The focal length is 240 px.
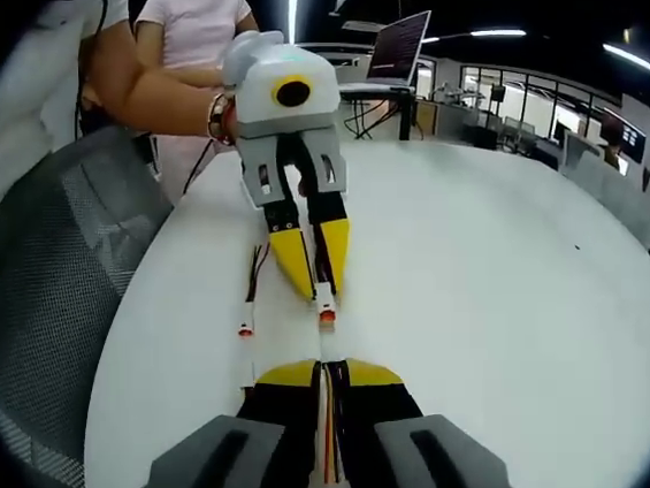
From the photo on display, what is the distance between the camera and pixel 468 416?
98mm

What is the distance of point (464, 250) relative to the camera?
0.223 meters

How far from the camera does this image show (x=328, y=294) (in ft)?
0.555

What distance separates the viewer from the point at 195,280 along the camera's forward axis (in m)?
0.197

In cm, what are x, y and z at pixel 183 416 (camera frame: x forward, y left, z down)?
(10.1, 8.6, 10.3)

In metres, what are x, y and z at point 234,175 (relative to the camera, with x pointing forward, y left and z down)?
(0.403, 0.162, -0.124)

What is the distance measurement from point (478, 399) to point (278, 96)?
8.62 inches

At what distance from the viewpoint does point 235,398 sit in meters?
0.116

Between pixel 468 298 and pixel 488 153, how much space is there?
664 millimetres

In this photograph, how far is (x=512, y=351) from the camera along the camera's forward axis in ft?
0.418

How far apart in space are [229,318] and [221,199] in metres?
0.214

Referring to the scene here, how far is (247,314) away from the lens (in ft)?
0.543

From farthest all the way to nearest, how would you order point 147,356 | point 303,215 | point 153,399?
point 303,215 → point 147,356 → point 153,399

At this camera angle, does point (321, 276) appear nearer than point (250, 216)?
Yes

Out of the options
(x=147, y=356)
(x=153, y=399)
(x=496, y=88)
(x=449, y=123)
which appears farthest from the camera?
(x=449, y=123)

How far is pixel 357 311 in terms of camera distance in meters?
0.170

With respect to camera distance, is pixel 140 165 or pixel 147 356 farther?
pixel 140 165

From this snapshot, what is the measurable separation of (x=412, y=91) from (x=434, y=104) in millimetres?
4089

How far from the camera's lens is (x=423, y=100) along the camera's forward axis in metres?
3.637

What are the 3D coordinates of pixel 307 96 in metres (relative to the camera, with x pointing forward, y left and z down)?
(0.126, 0.010, -0.088)

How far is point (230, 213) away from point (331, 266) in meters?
0.179

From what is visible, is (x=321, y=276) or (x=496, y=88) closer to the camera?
(x=321, y=276)

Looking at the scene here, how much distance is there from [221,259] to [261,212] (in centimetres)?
8.9
